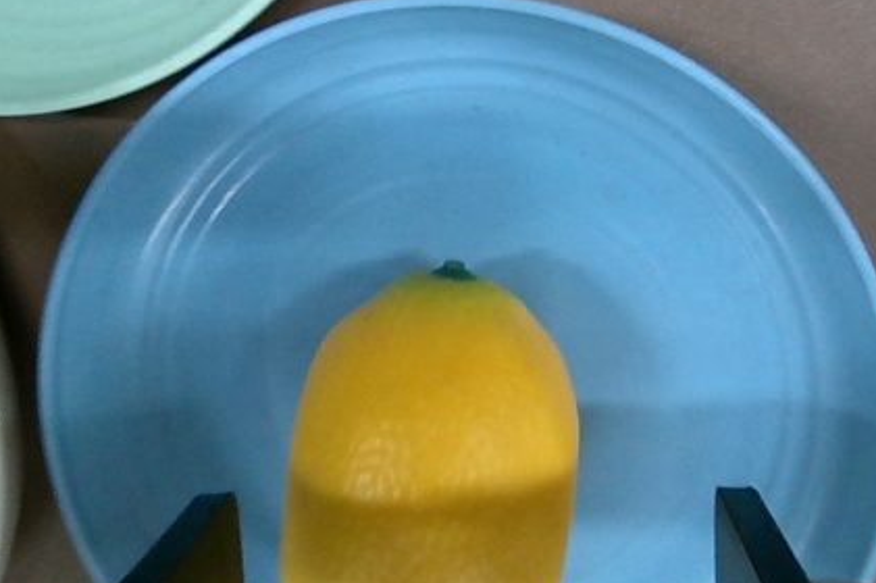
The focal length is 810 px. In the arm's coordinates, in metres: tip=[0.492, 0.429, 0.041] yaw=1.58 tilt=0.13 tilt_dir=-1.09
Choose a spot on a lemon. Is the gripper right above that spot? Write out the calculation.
Lemon: at (435, 469)
Where the gripper would land: (478, 504)
Gap right in the image ~ -0.004 m
Gap up in the image ~ 0.016 m
Image right, in the arm's axes = (cos(yaw), sin(yaw)) = (cos(1.58), sin(1.58)) = (-0.009, 1.000)
Image up, in the arm's axes = (-sin(yaw), cos(yaw)) = (-1.000, -0.009)
Move = gap right * image right + gap up * image up = -0.004 * (-0.009, 1.000) + 0.016 * (-1.000, -0.009) = (-0.016, -0.004) m
Goal = tip + move = (0.492, 0.429) + (-0.016, -0.004) = (0.476, 0.425) m
Length of the move = sqrt((-0.016)**2 + (-0.004)**2) = 0.016 m
Lined up (within 0.02 m)? 0.016 < 0.02, so yes
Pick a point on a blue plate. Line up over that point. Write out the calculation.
Blue plate: at (691, 248)
Where the gripper would land: (478, 504)
Gap right in the image ~ 0.044 m
Gap up in the image ~ 0.047 m
Image right, in the arm's axes = (cos(yaw), sin(yaw)) = (cos(1.58), sin(1.58)) = (-0.009, 1.000)
Image up, in the arm's axes = (-sin(yaw), cos(yaw)) = (-1.000, -0.009)
Move = gap right * image right + gap up * image up = 0.044 * (-0.009, 1.000) + 0.047 * (-1.000, -0.009) = (-0.047, 0.044) m
Goal = tip + move = (0.492, 0.429) + (-0.047, 0.044) = (0.445, 0.473) m
Length of the move = sqrt((-0.047)**2 + 0.044**2) = 0.064 m
Lined up before the move (within 0.02 m)? 0.064 >= 0.02, so no
